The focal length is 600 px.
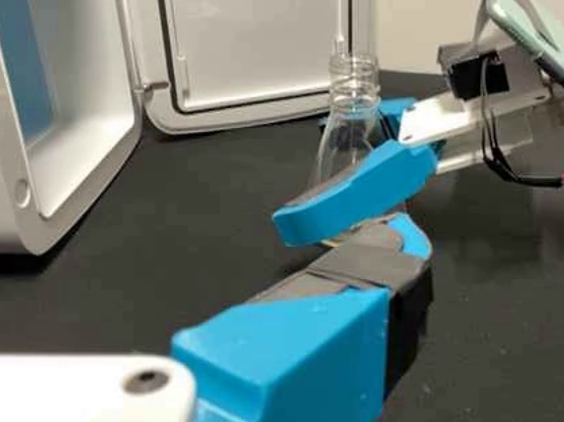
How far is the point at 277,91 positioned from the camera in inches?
25.46

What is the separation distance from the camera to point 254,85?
2.078ft

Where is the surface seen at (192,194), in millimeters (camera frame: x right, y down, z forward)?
(-74, -14, 506)

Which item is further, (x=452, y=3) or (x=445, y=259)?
(x=452, y=3)

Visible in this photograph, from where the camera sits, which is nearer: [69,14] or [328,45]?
[69,14]

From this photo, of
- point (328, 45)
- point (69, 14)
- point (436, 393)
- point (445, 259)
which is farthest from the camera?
point (328, 45)

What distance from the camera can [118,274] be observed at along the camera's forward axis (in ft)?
1.324

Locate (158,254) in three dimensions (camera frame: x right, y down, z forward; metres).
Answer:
(-0.085, 0.029, 0.426)

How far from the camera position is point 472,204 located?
476 millimetres

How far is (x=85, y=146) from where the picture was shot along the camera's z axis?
523mm

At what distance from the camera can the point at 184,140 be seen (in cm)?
61.8

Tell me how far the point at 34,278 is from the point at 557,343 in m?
0.318

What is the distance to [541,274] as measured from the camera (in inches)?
15.35

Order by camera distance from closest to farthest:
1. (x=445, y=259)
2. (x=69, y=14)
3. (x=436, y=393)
1. (x=436, y=393)
2. (x=445, y=259)
3. (x=69, y=14)

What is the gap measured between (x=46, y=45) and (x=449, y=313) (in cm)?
41.2

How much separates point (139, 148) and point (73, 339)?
0.931 ft

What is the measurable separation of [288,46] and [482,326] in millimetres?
389

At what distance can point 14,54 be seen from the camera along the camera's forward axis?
0.509m

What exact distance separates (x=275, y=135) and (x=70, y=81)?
20.1 centimetres

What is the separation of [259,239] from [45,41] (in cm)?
27.5

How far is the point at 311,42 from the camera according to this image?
64.1 centimetres

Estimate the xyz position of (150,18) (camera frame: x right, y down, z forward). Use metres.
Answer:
(-0.120, -0.176, 0.550)
